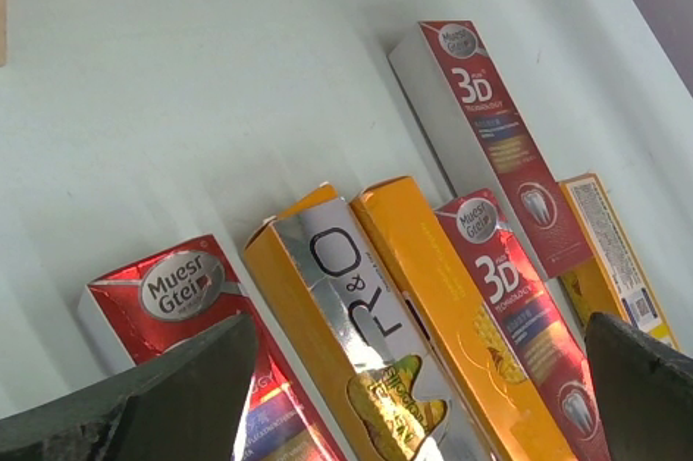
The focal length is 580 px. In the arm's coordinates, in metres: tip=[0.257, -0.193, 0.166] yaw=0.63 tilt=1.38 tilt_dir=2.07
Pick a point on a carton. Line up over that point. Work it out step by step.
Carton: pixel (376, 372)
Spot straight below the gripper: (267, 409)
Offset right in the picture ≈ 0.051 m
Offset up in the picture ≈ 0.023 m
Picture right, in the arm's axes = (cos(yaw), sin(yaw)) = (cos(0.63), sin(0.63)) = (0.808, 0.589)
Picture up, in the arm's axes = (-sin(yaw), cos(yaw)) = (-0.589, 0.808)
Move = offset right × picture right + offset up × picture up = 0.051 × (0.808, 0.589) + 0.023 × (-0.589, 0.808) = (0.028, 0.049) m
Target = tip + move = (0.257, -0.193) + (0.028, 0.049) = (0.285, -0.144) m
Distance to move = √(0.028² + 0.049²) = 0.056 m
Lined up before moving (within 0.02 m)? 0.056 ≥ 0.02, so no
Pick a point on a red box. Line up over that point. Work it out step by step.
Red box: pixel (523, 307)
Spot straight below the gripper: (267, 409)
Offset right in the picture ≈ 0.154 m
Offset up in the picture ≈ 0.078 m
Picture right, in the arm's axes = (cos(yaw), sin(yaw)) = (cos(0.63), sin(0.63)) = (0.808, 0.589)
Picture up, in the arm's axes = (-sin(yaw), cos(yaw)) = (-0.589, 0.808)
Move = offset right × picture right + offset up × picture up = 0.154 × (0.808, 0.589) + 0.078 × (-0.589, 0.808) = (0.078, 0.154) m
Target = tip + move = (0.257, -0.193) + (0.078, 0.154) = (0.335, -0.039) m
Distance to move = √(0.078² + 0.154²) = 0.173 m
Lined up before moving (within 0.02 m)? 0.173 ≥ 0.02, so no
